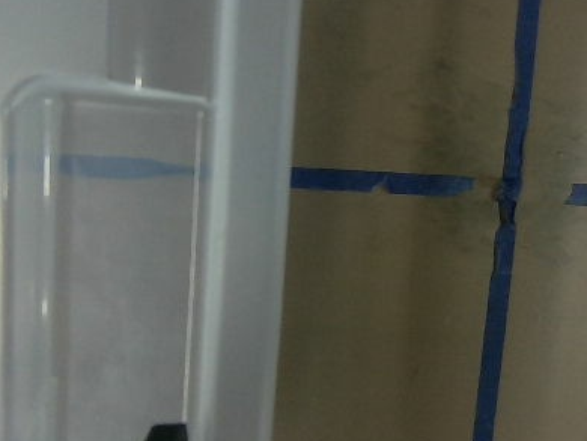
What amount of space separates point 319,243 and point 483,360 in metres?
0.099

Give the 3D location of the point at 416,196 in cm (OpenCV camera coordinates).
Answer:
(5.7, -1.1, 31.8)

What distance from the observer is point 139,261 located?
32.2 cm

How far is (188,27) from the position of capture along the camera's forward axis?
0.305m

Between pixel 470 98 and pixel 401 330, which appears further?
pixel 401 330

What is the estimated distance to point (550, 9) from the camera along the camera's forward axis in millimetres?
298

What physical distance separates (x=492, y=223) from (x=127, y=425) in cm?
19.5

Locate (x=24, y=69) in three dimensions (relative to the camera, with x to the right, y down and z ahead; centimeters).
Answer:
(-11.6, -6.5, 30.8)

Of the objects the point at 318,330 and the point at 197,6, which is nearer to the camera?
the point at 197,6

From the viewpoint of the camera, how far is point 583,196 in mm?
315

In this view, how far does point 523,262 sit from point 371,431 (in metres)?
0.110

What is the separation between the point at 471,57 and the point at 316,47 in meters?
0.070

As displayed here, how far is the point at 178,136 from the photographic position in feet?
1.024

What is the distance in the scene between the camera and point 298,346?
33.6cm

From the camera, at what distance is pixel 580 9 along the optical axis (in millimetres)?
298

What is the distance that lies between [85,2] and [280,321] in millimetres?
167

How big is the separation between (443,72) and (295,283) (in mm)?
119

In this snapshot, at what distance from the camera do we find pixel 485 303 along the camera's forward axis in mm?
328

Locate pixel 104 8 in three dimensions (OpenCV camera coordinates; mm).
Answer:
(-81, -92, 304)

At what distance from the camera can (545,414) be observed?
33.9cm
